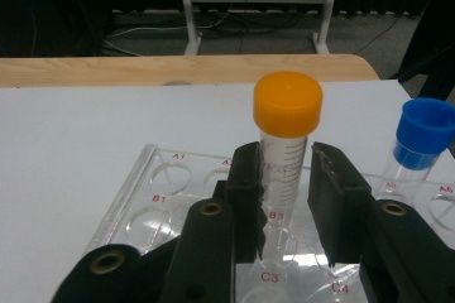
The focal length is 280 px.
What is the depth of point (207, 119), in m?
0.252
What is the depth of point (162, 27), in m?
1.780
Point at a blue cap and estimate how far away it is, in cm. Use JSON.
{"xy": [431, 123], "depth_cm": 8.4}
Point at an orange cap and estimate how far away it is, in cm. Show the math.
Location: (287, 91)
Endpoints: (287, 72), (287, 136)
Span in pixels = 136 - 72 = 64 px
Physical span ≈ 1.7 cm
Distance from the camera = focal length × physical span / span in pixels = 280 × 1.7 / 64 = 7.4 cm
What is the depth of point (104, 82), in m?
0.322
